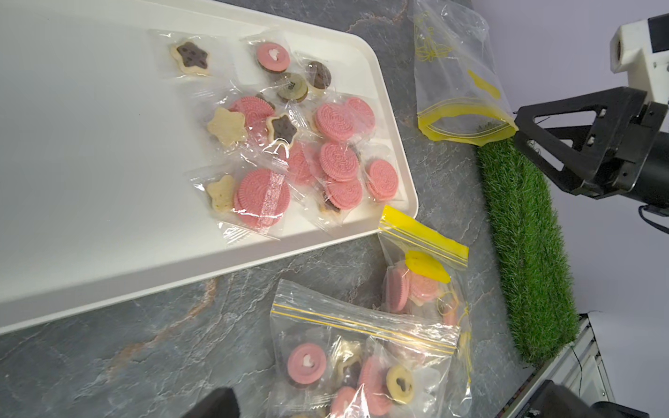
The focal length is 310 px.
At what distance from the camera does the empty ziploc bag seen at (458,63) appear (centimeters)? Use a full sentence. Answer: The depth of the empty ziploc bag seen at (458,63) is 44 cm.
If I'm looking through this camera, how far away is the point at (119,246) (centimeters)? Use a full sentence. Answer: The depth of the point at (119,246) is 25 cm.
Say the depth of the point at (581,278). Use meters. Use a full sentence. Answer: The camera is separated from the point at (581,278) by 0.58 m.
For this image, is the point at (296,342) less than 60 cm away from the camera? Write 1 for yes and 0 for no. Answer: 1
